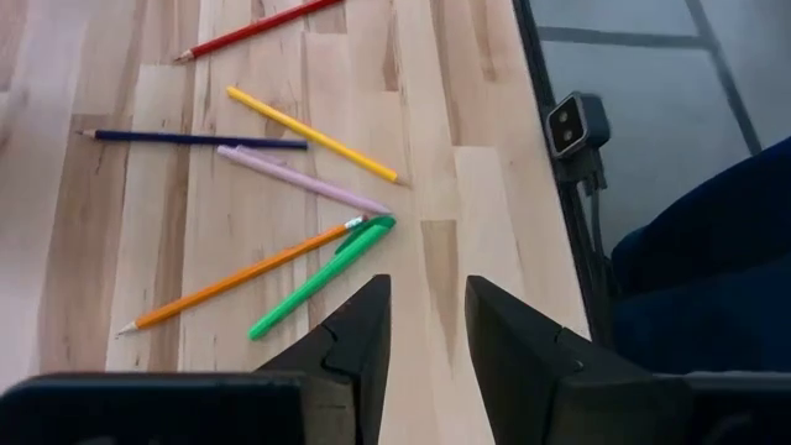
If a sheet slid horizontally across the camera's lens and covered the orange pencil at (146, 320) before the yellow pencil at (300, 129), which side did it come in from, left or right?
left
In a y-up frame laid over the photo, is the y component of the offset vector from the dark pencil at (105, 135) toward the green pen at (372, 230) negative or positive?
negative
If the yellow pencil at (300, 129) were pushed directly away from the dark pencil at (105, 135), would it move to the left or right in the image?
right
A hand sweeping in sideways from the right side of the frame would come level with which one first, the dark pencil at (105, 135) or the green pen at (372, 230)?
the green pen
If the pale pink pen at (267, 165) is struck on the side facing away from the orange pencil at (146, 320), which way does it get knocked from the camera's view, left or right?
left
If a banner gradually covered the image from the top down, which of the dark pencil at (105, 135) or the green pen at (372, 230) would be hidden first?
the dark pencil
